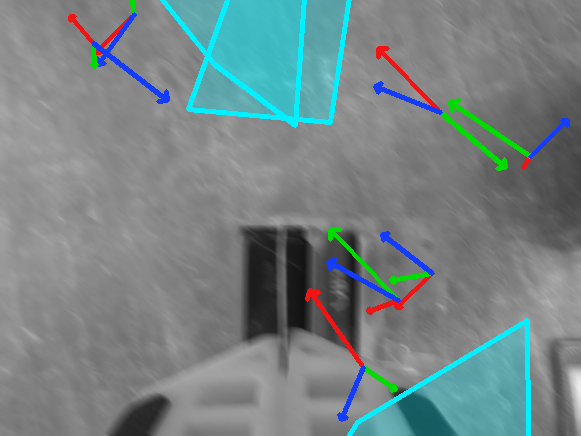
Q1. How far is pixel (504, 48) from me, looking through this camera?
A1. 0.245 m

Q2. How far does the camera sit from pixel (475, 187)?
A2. 0.249 m

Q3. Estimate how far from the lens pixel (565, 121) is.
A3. 0.235 m

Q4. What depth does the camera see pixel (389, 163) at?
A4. 0.264 m

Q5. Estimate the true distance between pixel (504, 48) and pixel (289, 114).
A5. 0.158 m

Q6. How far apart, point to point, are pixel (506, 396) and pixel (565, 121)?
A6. 0.189 m

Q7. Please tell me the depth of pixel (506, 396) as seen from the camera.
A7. 0.242 m

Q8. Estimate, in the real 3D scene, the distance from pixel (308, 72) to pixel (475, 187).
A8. 0.152 m

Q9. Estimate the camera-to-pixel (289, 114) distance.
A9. 0.284 m

